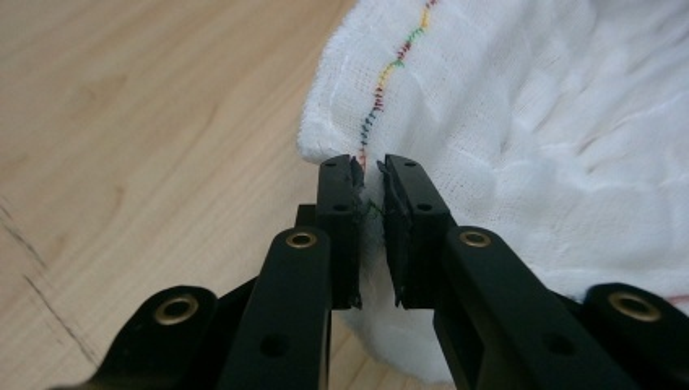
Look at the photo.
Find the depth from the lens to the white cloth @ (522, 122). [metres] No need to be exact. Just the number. 0.16
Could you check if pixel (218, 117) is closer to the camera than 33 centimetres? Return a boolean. true
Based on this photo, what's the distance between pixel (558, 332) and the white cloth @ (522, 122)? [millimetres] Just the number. 135
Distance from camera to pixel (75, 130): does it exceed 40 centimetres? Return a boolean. false
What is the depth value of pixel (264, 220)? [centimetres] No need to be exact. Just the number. 16
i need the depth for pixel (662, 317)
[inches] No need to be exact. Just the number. 2
